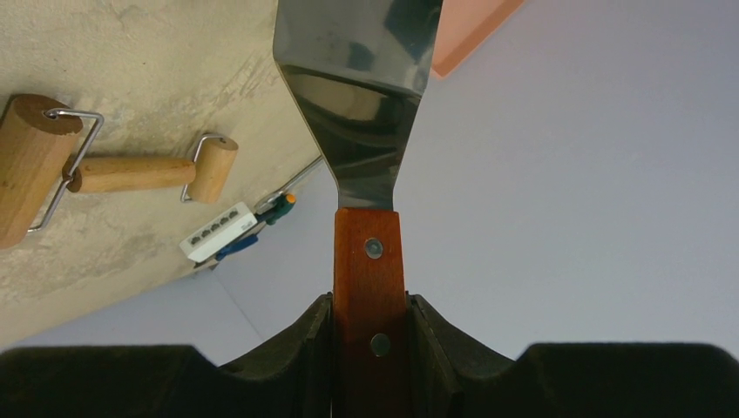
Query: Depth reading at point <690, 42>?
Result: 18.8 inches from the camera.
Query: Work out whether point <64, 53> or point <715, 225> is the more distant one.
Result: point <715, 225>
Query: Need depth of point <259, 234> from the camera.
Result: I'd say 28.9 inches.
